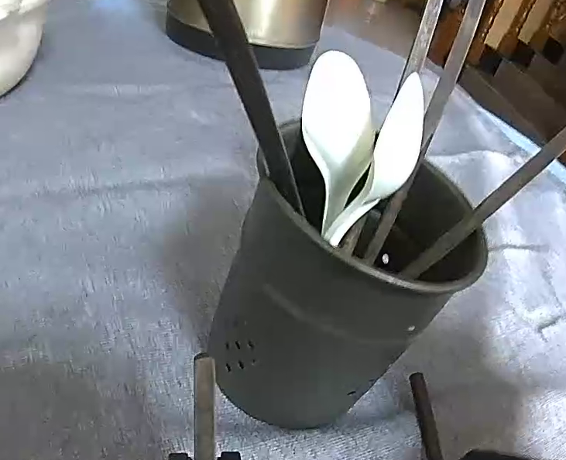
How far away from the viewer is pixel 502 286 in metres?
0.319

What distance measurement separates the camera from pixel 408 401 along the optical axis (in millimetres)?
221

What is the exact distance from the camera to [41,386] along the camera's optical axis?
0.166m

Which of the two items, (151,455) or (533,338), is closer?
(151,455)

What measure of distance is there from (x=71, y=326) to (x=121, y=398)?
0.138ft

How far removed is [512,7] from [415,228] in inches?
129.08

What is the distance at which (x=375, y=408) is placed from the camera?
21.2cm

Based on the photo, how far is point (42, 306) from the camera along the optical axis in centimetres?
19.4

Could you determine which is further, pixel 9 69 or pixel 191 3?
pixel 191 3

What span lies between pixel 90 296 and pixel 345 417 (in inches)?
5.16

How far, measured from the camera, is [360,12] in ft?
11.223

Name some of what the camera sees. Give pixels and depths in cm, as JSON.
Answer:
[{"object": "metal chopstick", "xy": [205, 409], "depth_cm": 12.1}, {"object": "dark grey utensil holder", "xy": [341, 309], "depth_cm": 14.0}]

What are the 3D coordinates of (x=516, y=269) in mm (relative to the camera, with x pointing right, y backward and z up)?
(185, -343, -20)

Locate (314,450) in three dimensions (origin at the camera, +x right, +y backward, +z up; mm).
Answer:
(16, -185, -91)

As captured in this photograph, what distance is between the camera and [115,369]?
183 mm

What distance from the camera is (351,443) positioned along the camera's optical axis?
19.4 centimetres

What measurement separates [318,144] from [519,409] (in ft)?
0.649

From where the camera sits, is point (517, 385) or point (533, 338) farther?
point (533, 338)
